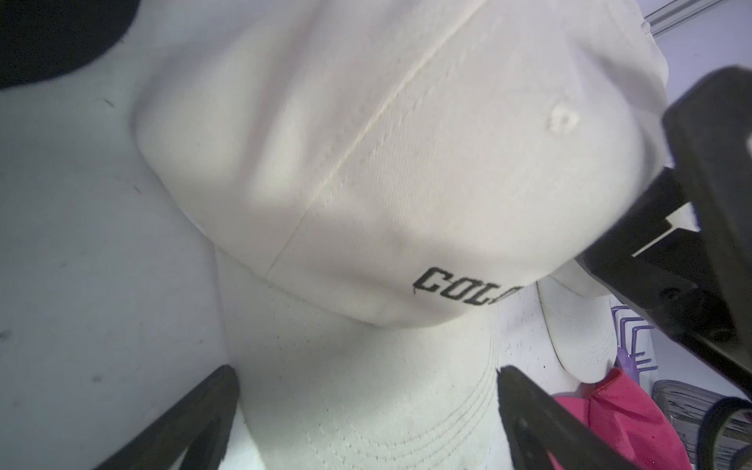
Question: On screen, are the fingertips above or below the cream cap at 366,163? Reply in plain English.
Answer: In the image, the fingertips are below the cream cap at 366,163.

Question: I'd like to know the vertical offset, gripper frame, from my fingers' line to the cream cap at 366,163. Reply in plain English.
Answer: I'd say 71 millimeters up.

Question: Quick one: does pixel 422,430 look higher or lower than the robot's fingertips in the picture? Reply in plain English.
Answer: Pixel 422,430 is lower in the picture.

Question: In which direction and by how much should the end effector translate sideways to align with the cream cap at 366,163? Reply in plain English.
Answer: Should be 1 millimeter to the left.

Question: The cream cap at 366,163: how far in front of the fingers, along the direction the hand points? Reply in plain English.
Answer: It's 10 millimeters.

